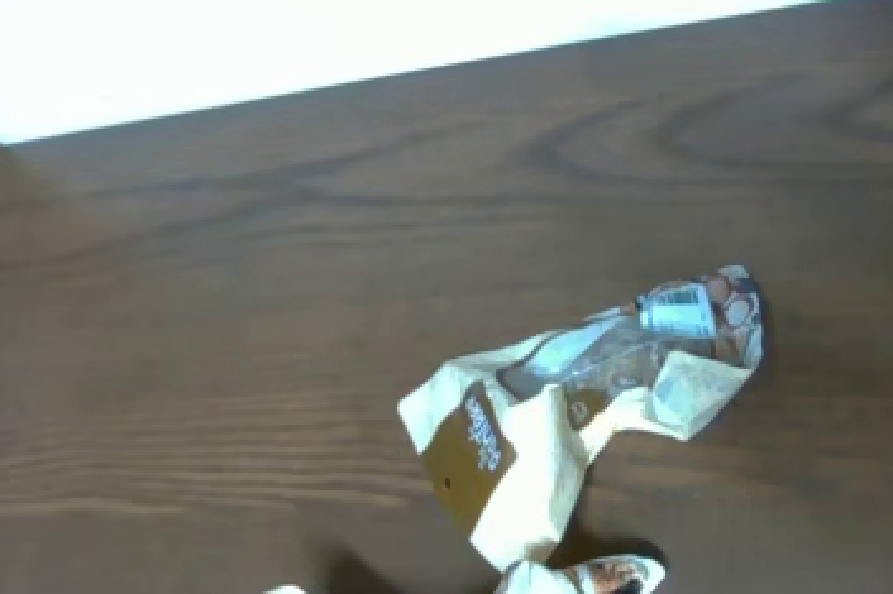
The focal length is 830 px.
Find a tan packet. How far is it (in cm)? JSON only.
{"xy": [522, 408], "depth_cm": 43.2}
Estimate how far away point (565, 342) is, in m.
0.493
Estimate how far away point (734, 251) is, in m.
0.502
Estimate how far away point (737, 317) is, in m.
0.455
